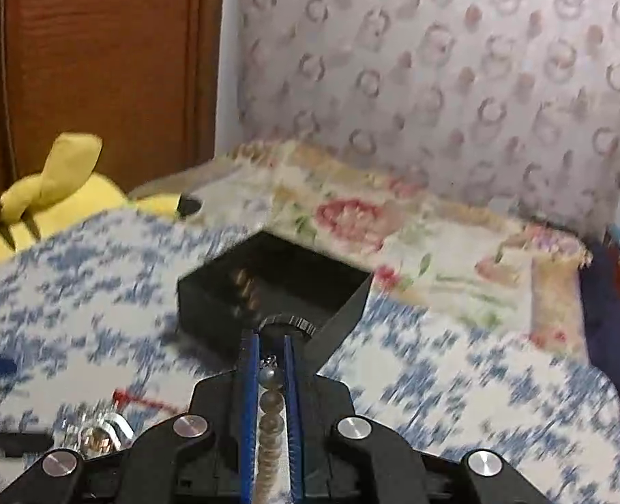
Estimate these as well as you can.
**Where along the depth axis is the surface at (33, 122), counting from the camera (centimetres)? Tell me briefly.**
Looking through the camera, the surface at (33, 122) is about 81.1 cm away.

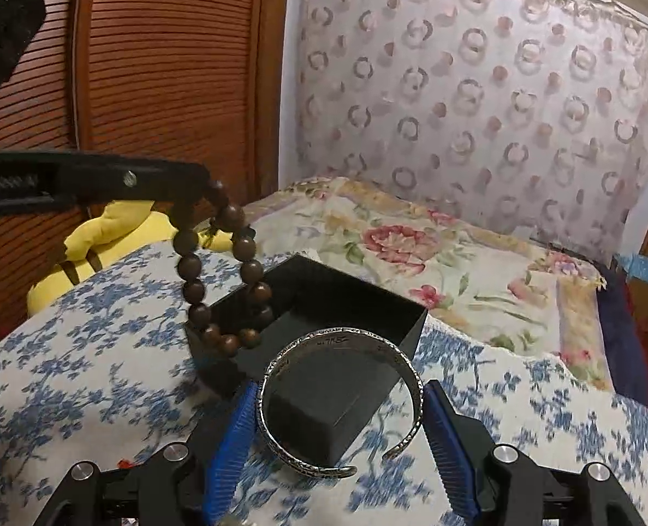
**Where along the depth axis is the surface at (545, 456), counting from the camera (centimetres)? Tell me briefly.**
Looking through the camera, the surface at (545, 456) is about 17.7 cm away.

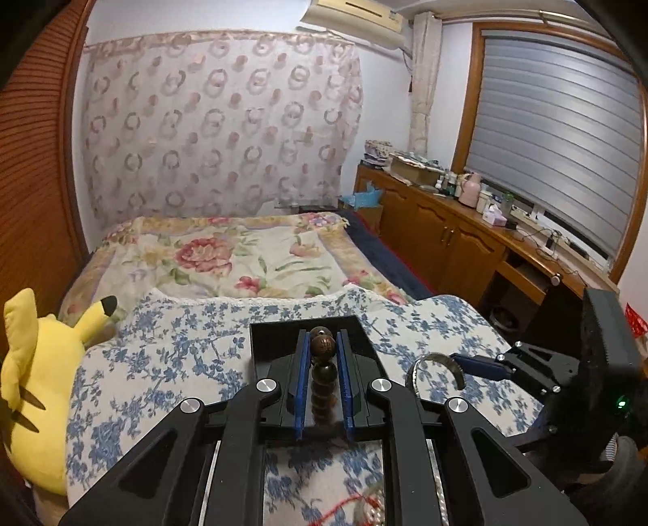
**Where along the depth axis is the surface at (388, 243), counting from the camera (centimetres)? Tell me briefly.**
Looking through the camera, the surface at (388, 243) is about 192.3 cm away.

